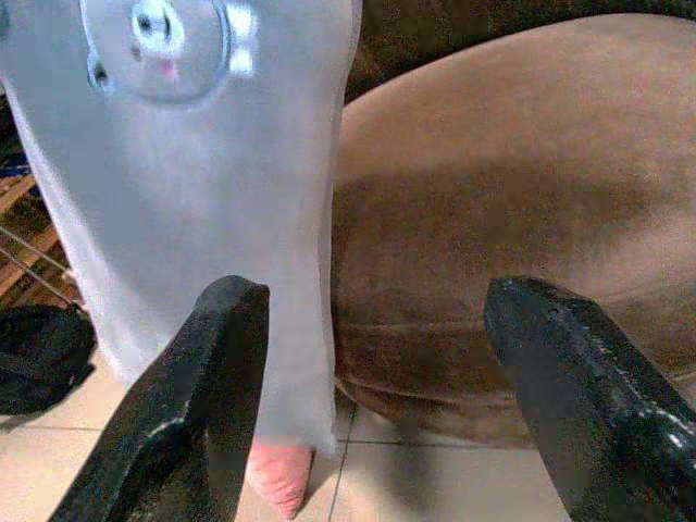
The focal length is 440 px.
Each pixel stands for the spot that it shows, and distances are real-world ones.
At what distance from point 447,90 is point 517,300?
51.3 centimetres

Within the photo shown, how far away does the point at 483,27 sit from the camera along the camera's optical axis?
25.78 inches

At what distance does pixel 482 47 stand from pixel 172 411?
69.7 cm

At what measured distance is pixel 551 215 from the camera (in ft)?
1.085

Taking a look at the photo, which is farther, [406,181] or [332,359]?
[406,181]

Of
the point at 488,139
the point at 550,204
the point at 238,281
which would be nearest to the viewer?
the point at 238,281

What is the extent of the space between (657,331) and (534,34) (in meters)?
0.446

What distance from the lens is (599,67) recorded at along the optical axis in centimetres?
42.9

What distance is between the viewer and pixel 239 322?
0.078m

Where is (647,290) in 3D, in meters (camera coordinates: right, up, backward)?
(0.205, -0.022, -0.300)

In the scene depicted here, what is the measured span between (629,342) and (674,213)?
11.62 inches

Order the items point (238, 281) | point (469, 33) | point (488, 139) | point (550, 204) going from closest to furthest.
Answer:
point (238, 281) → point (550, 204) → point (488, 139) → point (469, 33)

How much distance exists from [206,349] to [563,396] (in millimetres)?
57

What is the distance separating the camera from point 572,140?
36.4cm

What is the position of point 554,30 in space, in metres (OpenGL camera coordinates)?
(0.266, 0.293, -0.564)

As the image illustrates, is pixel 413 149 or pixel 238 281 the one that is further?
pixel 413 149

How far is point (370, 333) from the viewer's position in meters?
0.389

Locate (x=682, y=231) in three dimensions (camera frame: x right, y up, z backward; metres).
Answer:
(0.225, 0.019, -0.295)

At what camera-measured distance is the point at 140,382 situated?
0.213 ft

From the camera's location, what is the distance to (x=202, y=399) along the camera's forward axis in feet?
0.200

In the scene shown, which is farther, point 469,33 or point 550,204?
point 469,33

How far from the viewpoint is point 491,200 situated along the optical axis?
0.363 meters

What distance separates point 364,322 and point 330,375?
55mm
